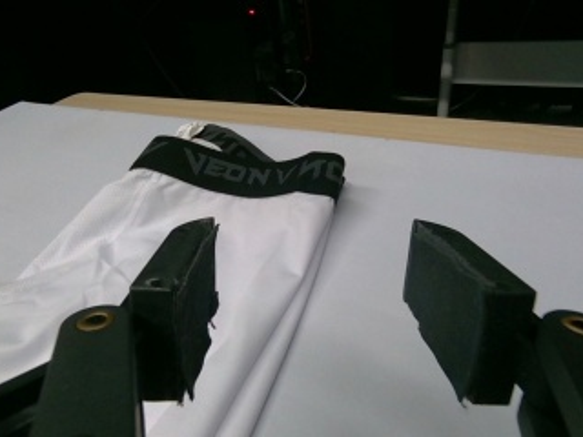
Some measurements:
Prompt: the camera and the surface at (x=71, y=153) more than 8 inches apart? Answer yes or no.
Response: yes

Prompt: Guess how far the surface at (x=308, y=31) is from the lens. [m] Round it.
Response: 1.73 meters

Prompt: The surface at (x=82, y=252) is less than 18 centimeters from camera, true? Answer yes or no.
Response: no

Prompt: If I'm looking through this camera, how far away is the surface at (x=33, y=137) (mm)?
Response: 487 millimeters

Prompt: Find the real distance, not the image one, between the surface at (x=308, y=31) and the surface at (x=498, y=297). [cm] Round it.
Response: 186 centimeters

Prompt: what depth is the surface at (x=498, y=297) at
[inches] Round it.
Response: 3 inches

